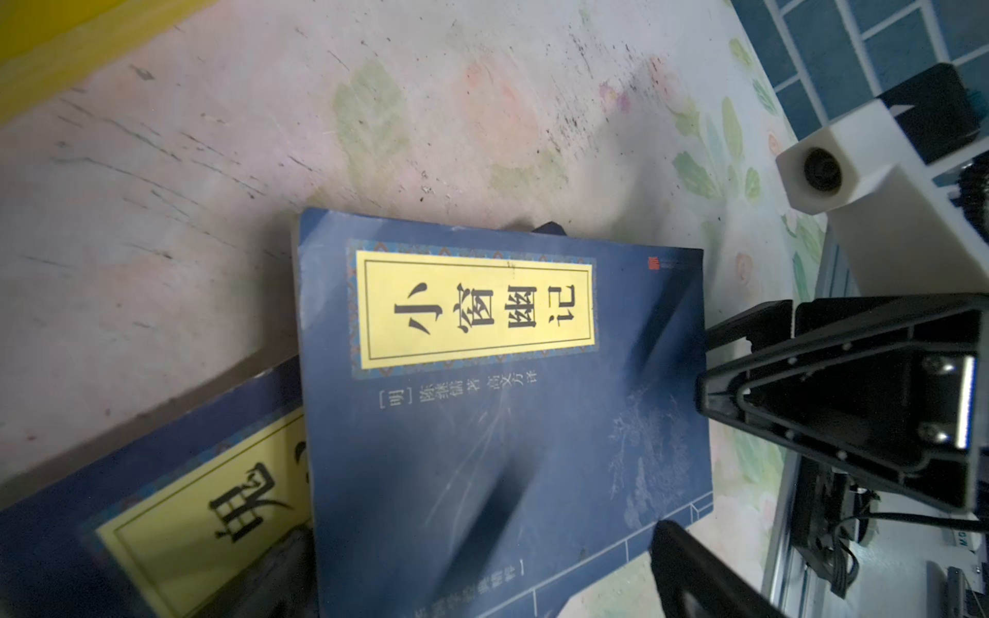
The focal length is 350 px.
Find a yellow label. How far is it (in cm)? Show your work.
Pixel: (444, 307)
Endpoints: (474, 258), (478, 356)
Apparent size = √((478 - 474)² + (356 - 258)²) = 98 px
Real size ≈ 2.9 cm
Distance = focal length · real size / apparent size = 350 · 2.9 / 98 = 10.4 cm
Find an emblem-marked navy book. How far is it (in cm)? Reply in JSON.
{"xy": [502, 357], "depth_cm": 11.4}
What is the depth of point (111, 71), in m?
0.10
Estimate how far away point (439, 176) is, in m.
0.14
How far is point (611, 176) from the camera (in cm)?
19.8
